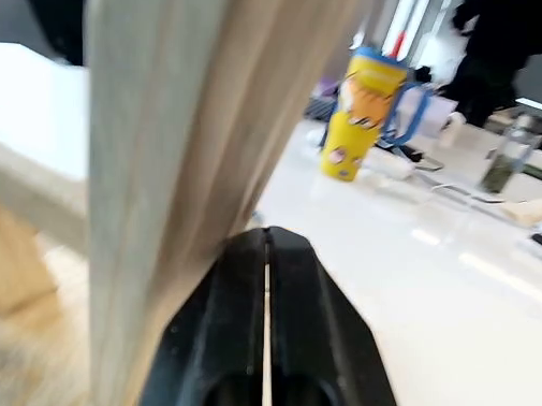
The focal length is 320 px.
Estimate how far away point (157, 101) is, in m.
0.066
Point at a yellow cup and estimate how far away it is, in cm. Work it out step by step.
Location: (375, 78)
Endpoints: (337, 106), (382, 126)
Size in the image = √((382 − 337)² + (126 − 106)²) = 49 px
Real size ≈ 8.0 cm
Depth = focal length × real size ÷ size in the image = 320 × 8.0 ÷ 49 = 52.2 cm
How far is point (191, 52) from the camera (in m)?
0.061
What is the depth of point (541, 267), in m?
0.490
